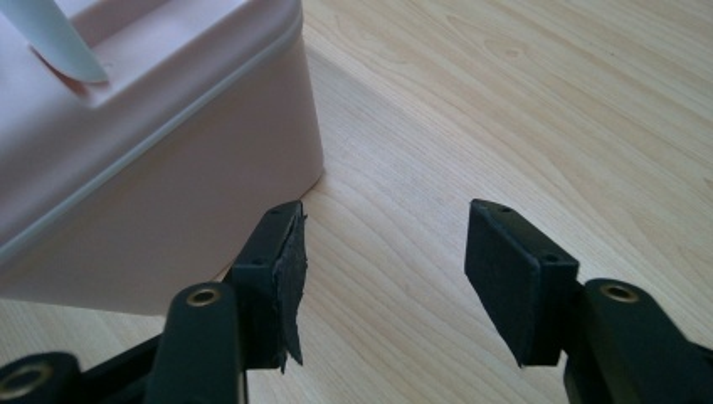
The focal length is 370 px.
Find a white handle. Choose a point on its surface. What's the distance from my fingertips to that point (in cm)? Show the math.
Where the fingertips would meet: pixel (384, 223), depth ≈ 11.2 cm
White handle: pixel (52, 37), depth ≈ 9.2 cm
Forward = object depth − fingertip depth = 9.2 − 11.2 = -2.0 cm
Right of the fingertips ≈ -8.6 cm
Down from the fingertips ≈ -4.8 cm
Distance = √(forward² + right² + down²) = √((-2.0)² + (-8.6)² + (-4.8)²) = 10.0 cm
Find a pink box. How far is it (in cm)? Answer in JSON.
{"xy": [143, 160], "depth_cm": 12.0}
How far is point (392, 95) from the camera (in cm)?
27.7
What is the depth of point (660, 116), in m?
0.263
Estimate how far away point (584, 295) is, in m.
0.068
